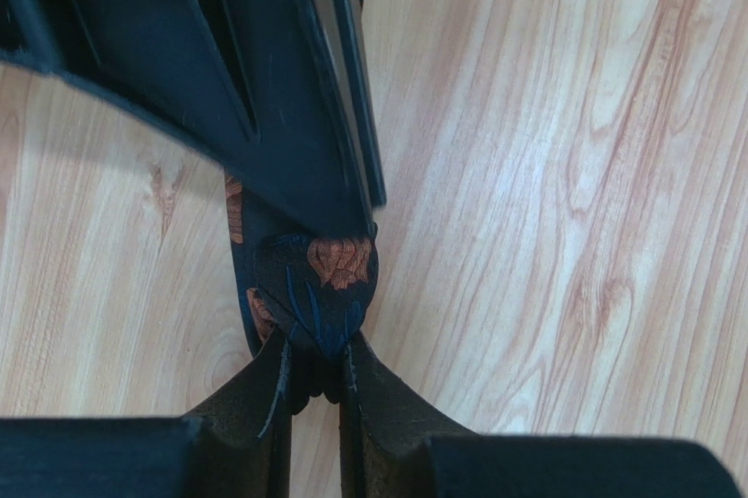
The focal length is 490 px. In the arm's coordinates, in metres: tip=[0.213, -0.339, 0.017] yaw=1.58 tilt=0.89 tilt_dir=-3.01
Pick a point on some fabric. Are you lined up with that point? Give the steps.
Fabric: at (306, 276)
Going straight down, the gripper lands at: (324, 327)
Offset right in the image ≈ -0.002 m
Offset up in the image ≈ 0.017 m
Image right, in the arm's axes = (cos(yaw), sin(yaw)) = (cos(1.58), sin(1.58)) = (-0.009, 1.000)
Image up, in the arm's axes = (-sin(yaw), cos(yaw)) = (-1.000, -0.009)
Move = offset right × image right + offset up × image up = -0.002 × (-0.009, 1.000) + 0.017 × (-1.000, -0.009) = (-0.017, -0.002) m
Target = tip + move = (0.213, -0.339) + (-0.017, -0.002) = (0.196, -0.341) m
Length of the move = √((-0.017)² + (-0.002)²) = 0.017 m
Lined up (within 0.02 m)? 0.017 < 0.02, so yes
